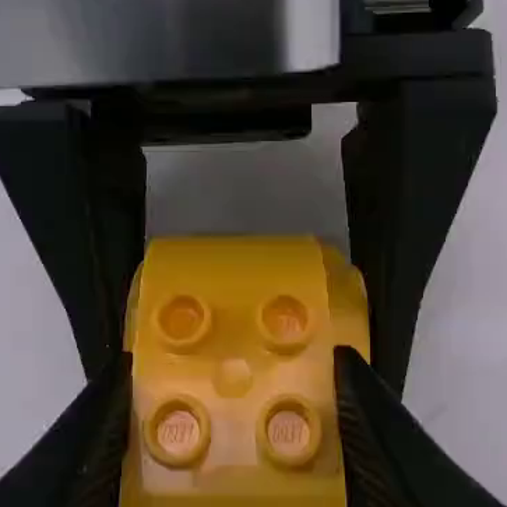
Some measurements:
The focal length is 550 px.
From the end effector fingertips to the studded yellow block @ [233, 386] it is 0.9 cm.
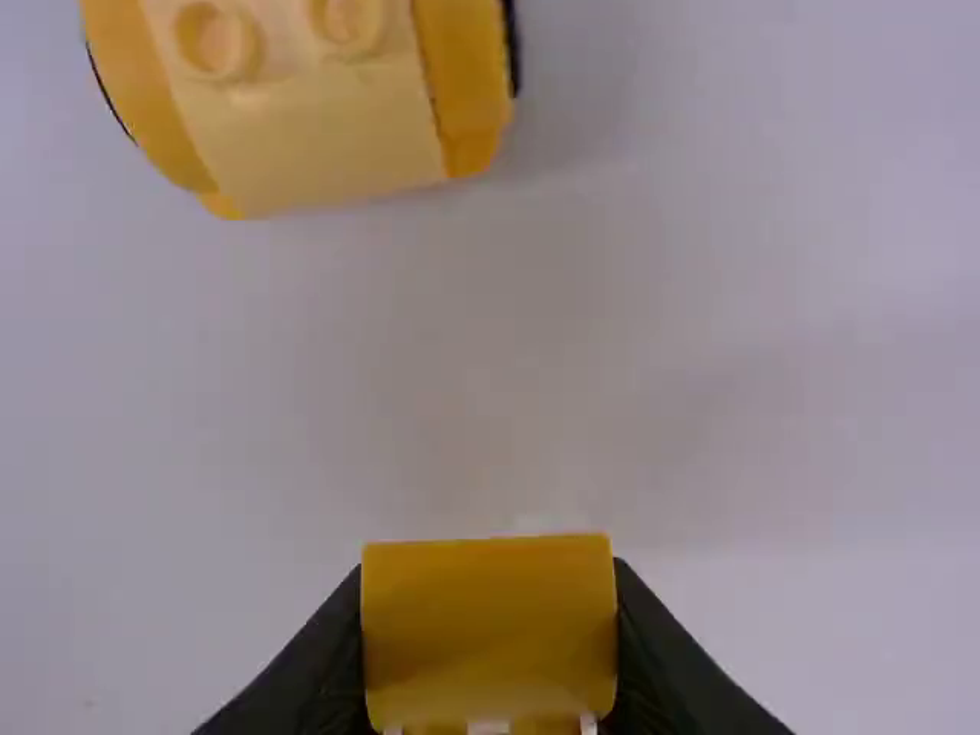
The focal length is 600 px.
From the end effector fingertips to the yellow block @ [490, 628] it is 2.1 cm.
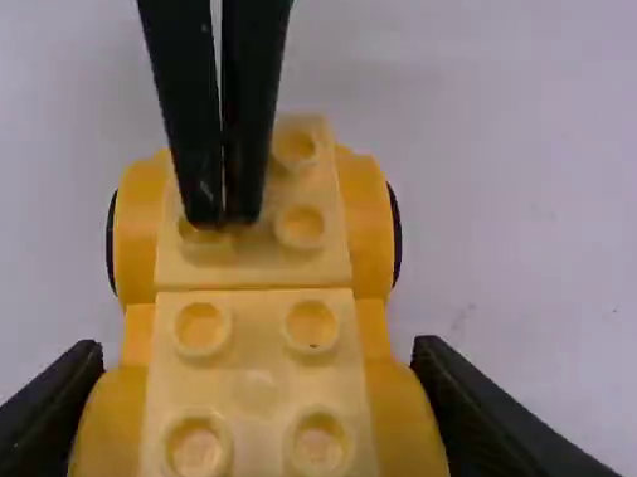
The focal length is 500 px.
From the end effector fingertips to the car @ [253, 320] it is 2.1 cm.
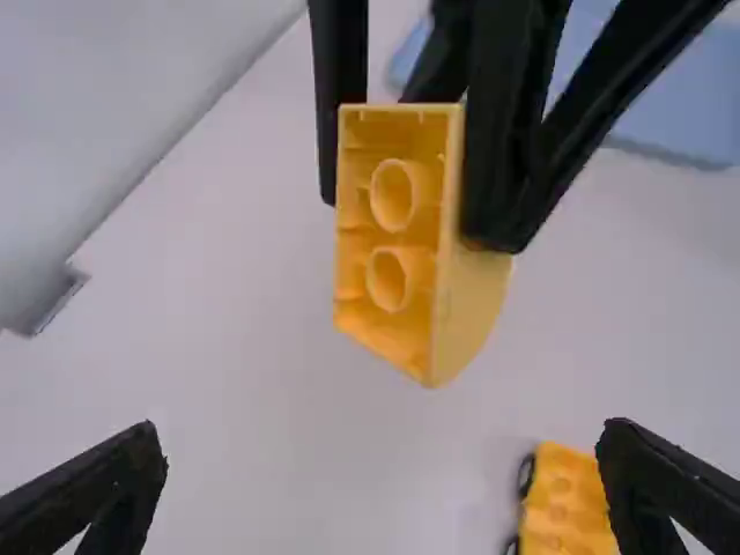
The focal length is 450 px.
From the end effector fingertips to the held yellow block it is 4.4 cm.
